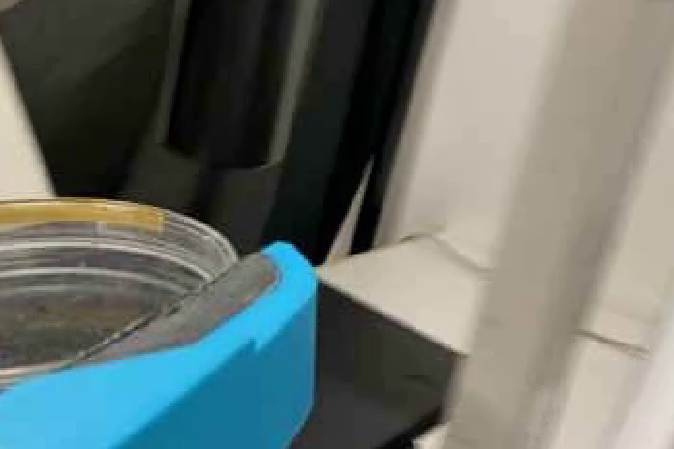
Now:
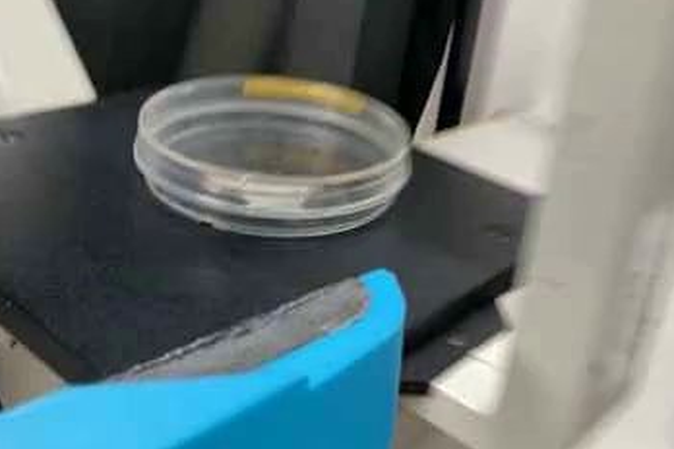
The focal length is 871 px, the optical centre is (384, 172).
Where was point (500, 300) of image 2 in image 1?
[418, 443]
